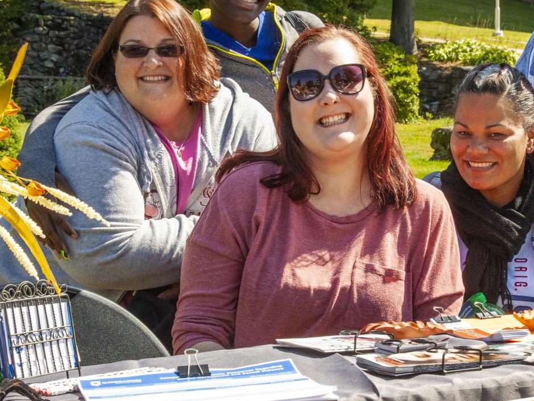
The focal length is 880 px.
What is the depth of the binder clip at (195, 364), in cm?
170.6
